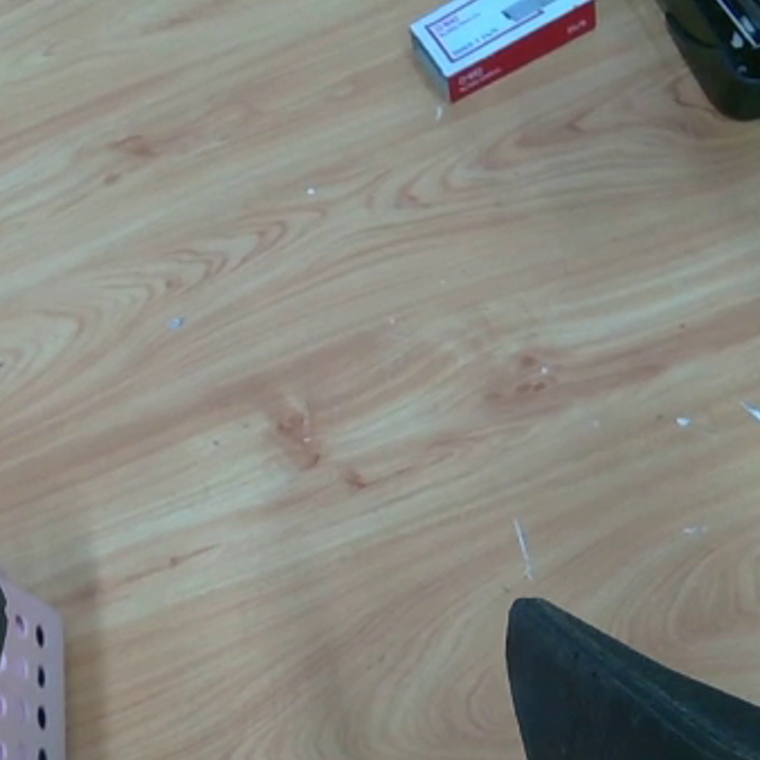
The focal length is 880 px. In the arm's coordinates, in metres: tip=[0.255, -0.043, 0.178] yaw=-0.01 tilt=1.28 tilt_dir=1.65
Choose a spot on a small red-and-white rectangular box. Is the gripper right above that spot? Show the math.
Small red-and-white rectangular box: pixel (534, 7)
Going straight down, the gripper lands at: (403, 739)
Offset right in the image ≈ 0.072 m
Offset up in the image ≈ 0.294 m
Image right, in the arm's axes = (cos(yaw), sin(yaw)) = (cos(-0.01), sin(-0.01)) = (1.000, -0.010)
Image up, in the arm's axes = (-sin(yaw), cos(yaw)) = (0.010, 1.000)
Move = offset right · image right + offset up · image up = 0.072 · (1.000, -0.010) + 0.294 · (0.010, 1.000) = (0.075, 0.293) m
Target = tip + move = (0.255, -0.043) + (0.075, 0.293) = (0.330, 0.250) m
Distance to move = √(0.075² + 0.293²) = 0.302 m
Lined up (within 0.02 m)? 0.302 ≥ 0.02, so no
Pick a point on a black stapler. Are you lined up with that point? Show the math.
Black stapler: pixel (743, 50)
Going straight down, the gripper lands at: (403, 739)
Offset right in the image ≈ 0.141 m
Offset up in the image ≈ 0.237 m
Image right, in the arm's axes = (cos(yaw), sin(yaw)) = (cos(-0.01), sin(-0.01)) = (1.000, -0.010)
Image up, in the arm's axes = (-sin(yaw), cos(yaw)) = (0.010, 1.000)
Move = offset right · image right + offset up · image up = 0.141 · (1.000, -0.010) + 0.237 · (0.010, 1.000) = (0.143, 0.236) m
Target = tip + move = (0.255, -0.043) + (0.143, 0.236) = (0.398, 0.193) m
Distance to move = √(0.143² + 0.236²) = 0.276 m
Lined up (within 0.02 m)? 0.276 ≥ 0.02, so no
